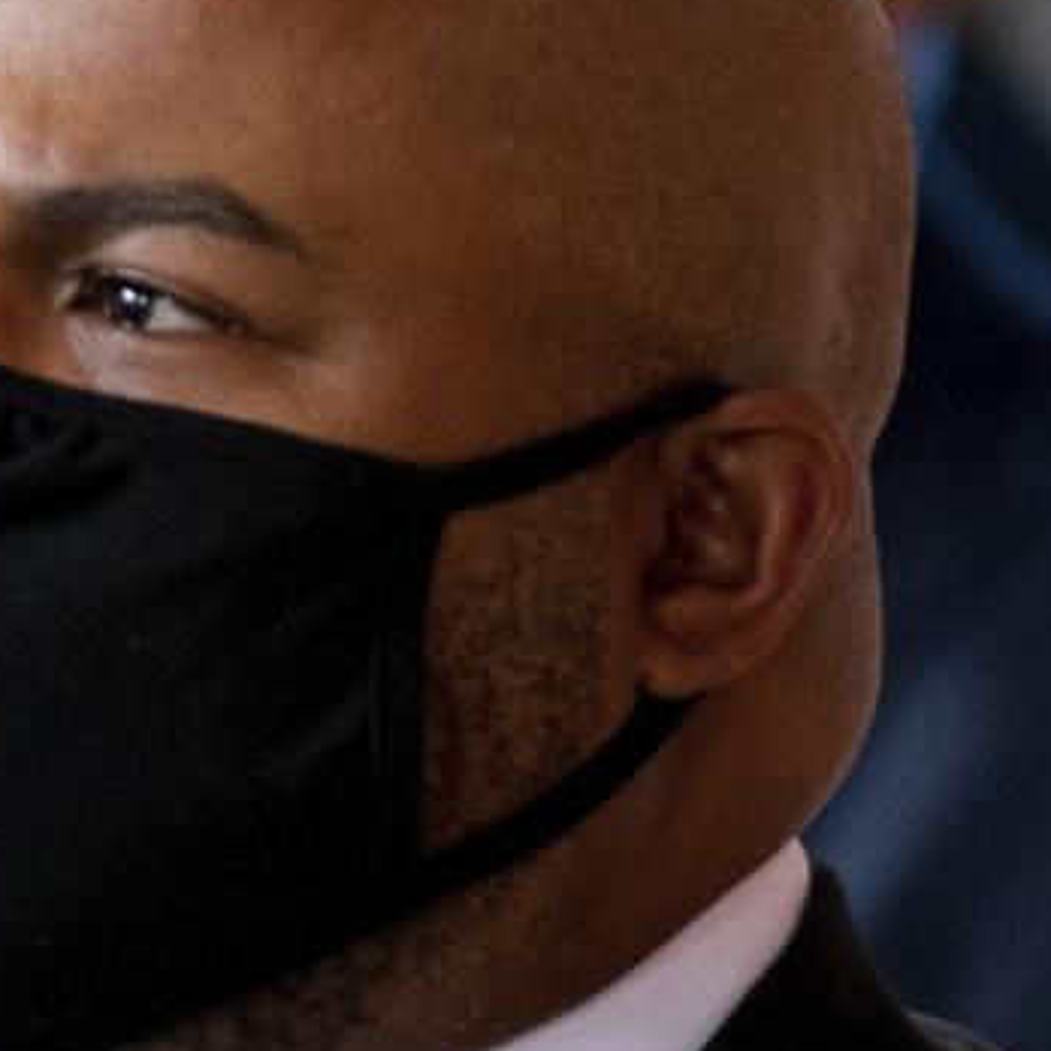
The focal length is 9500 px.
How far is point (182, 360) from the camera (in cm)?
151.7
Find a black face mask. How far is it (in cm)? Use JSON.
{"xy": [83, 699], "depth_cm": 153.5}
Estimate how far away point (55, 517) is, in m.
1.52
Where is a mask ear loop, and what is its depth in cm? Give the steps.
Pixel: (647, 705)
Edges: (496, 874), (605, 409)
Size in the image = √((605 − 496)² + (874 − 409)²) = 478 px
Physical size ≈ 7.7 cm
Distance = focal length × physical size / size in the image = 9500 × 7.7 / 478 = 153.0 cm
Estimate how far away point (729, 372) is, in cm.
152.8
